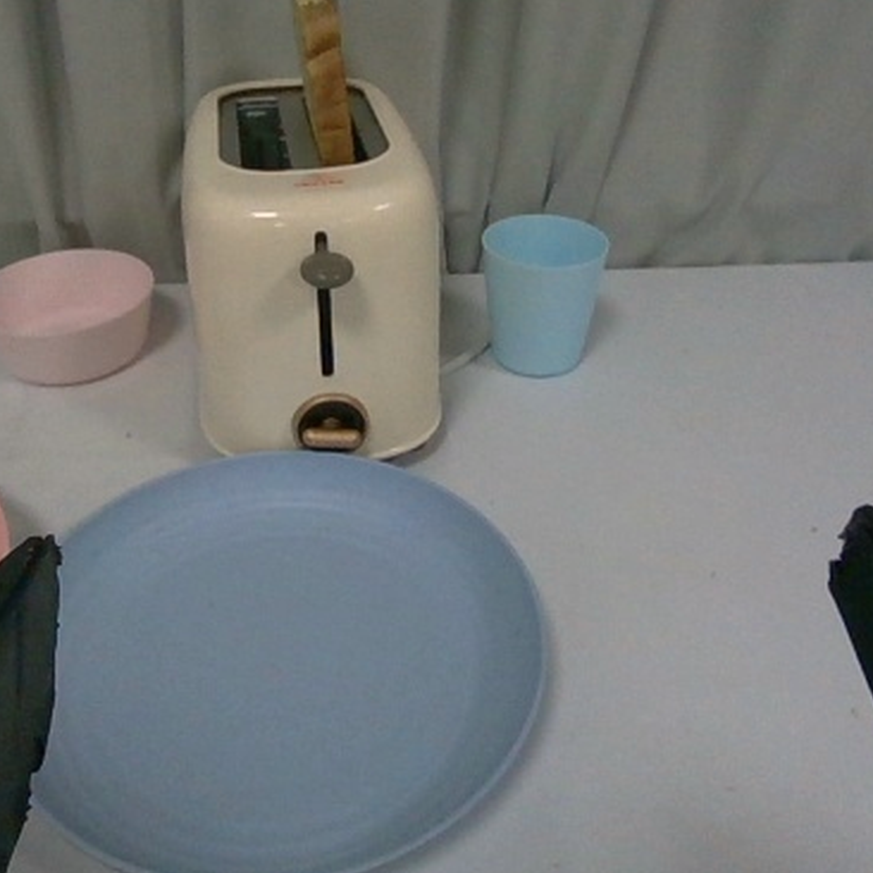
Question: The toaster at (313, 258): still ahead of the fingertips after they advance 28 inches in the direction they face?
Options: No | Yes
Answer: No

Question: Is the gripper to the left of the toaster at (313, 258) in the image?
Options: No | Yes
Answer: No

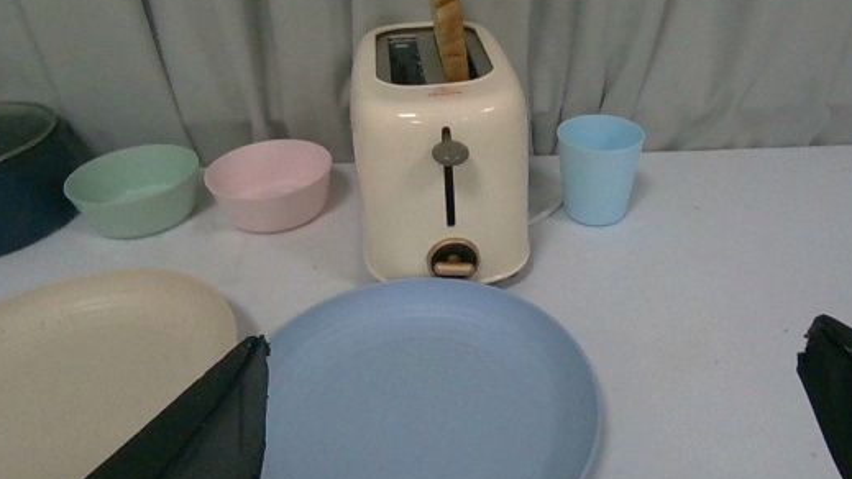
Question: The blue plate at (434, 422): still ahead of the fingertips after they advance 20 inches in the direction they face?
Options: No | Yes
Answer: No

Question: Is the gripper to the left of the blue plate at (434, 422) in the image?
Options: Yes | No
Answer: No

